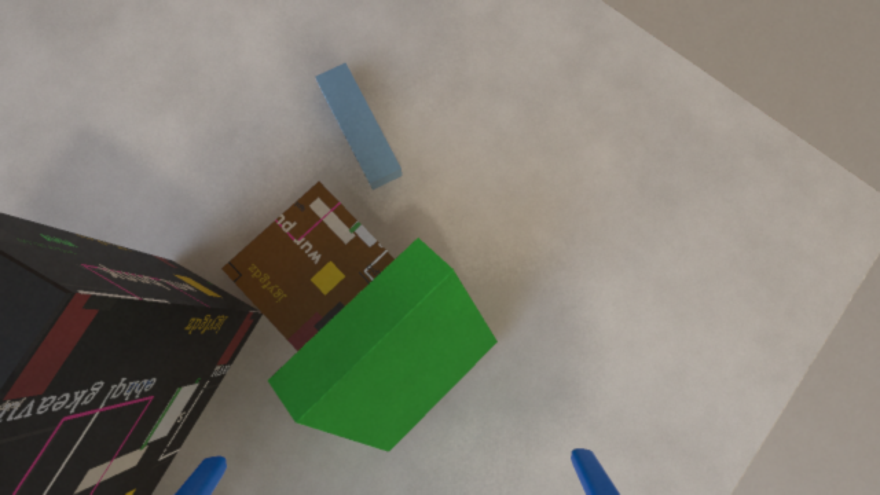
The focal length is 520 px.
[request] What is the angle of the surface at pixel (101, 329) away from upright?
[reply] roughly 0 deg
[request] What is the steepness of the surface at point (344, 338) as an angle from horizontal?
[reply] roughly 26 deg
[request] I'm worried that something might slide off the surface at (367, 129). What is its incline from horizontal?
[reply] roughly 0 deg
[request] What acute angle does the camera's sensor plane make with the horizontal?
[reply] roughly 9 deg
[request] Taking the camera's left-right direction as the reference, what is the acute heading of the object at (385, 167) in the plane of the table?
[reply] roughly 63 deg
